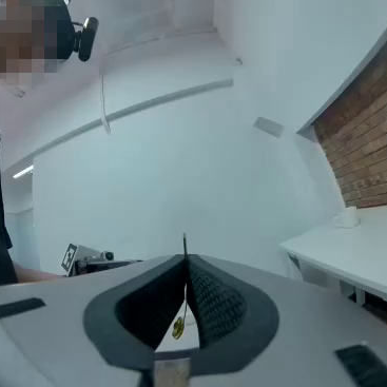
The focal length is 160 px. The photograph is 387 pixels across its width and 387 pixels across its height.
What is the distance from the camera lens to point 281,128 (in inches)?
42.62

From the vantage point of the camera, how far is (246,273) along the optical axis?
0.274 feet

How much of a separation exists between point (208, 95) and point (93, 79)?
1.376 meters

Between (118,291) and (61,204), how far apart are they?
164.4cm

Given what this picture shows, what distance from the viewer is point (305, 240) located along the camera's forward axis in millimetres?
795

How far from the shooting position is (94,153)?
50.42 inches

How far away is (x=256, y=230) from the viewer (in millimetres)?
1097

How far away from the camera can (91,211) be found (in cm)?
118.8

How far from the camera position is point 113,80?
1.369 metres

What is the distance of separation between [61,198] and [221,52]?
223.4 cm

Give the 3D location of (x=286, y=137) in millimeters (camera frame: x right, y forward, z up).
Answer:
(739, 1110, 433)

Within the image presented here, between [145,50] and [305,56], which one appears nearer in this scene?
[305,56]

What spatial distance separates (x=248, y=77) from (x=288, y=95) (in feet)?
1.518

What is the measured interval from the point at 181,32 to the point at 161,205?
2.189 metres

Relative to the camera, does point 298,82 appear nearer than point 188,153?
Yes

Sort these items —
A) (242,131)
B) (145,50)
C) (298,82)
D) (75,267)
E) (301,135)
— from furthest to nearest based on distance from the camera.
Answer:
1. (145,50)
2. (242,131)
3. (301,135)
4. (298,82)
5. (75,267)

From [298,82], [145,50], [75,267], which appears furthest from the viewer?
[145,50]

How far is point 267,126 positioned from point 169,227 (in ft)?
3.622

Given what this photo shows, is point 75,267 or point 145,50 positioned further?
point 145,50

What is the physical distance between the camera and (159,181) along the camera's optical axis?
1.204m

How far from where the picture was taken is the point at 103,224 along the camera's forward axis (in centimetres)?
116.5

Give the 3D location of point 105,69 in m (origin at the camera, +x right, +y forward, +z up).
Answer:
(-1.049, 1.417, 1.466)

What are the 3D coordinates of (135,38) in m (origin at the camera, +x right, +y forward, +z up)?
(-0.780, 1.490, 2.062)
